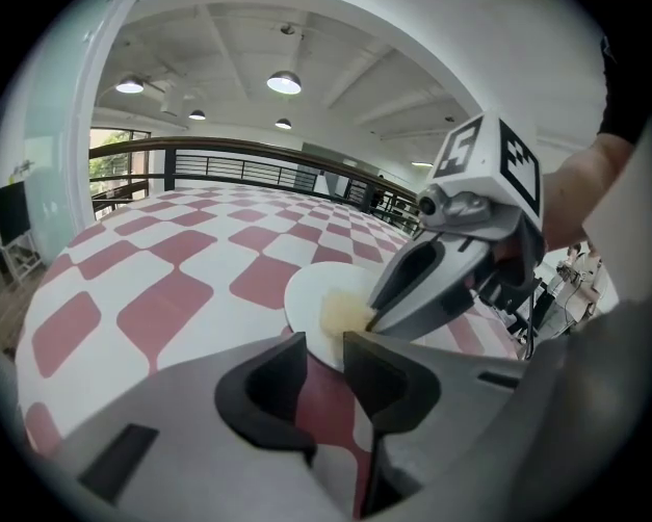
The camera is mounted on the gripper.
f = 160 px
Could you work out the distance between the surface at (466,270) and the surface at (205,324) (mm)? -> A string stretched from the surface at (466,270) to the surface at (205,324) would measure 186 mm.
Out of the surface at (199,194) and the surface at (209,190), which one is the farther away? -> Of the pair the surface at (199,194) and the surface at (209,190), the one farther out is the surface at (209,190).
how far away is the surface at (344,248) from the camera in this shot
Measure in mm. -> The surface at (344,248) lies at roughly 309 mm from the camera.
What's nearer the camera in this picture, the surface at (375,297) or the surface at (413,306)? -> Of the surface at (375,297) and the surface at (413,306), the shallower in depth is the surface at (413,306).
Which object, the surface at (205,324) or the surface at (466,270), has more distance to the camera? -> Out of the surface at (205,324) and the surface at (466,270), the one further from the camera is the surface at (205,324).
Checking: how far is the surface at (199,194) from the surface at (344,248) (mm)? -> The distance of the surface at (199,194) from the surface at (344,248) is about 458 mm.
